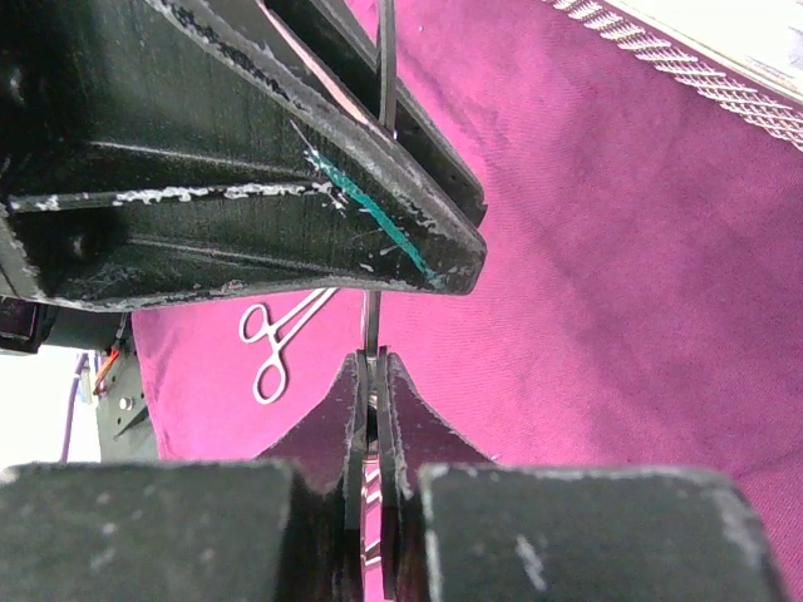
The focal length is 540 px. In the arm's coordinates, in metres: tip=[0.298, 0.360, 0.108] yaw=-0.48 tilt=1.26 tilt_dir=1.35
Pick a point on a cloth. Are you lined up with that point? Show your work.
Cloth: pixel (680, 331)
Spot straight below the gripper: (374, 363)
Error right in the image ~ 0.061 m
Error up in the image ~ 0.017 m
Image right, in the arm's axes = (cos(yaw), sin(yaw)) = (cos(-0.48), sin(-0.48)) = (0.887, -0.462)
Image up, in the arm's axes = (-sin(yaw), cos(yaw)) = (0.462, 0.887)
Move = error right * image right + error up * image up = 0.061 * (0.887, -0.462) + 0.017 * (0.462, 0.887) = (0.062, -0.013) m
Target = tip + move = (0.298, 0.360) + (0.062, -0.013) = (0.360, 0.347) m
Distance to move = sqrt(0.062**2 + (-0.013)**2) = 0.063 m
Lined up (within 0.02 m)? 0.063 >= 0.02, so no
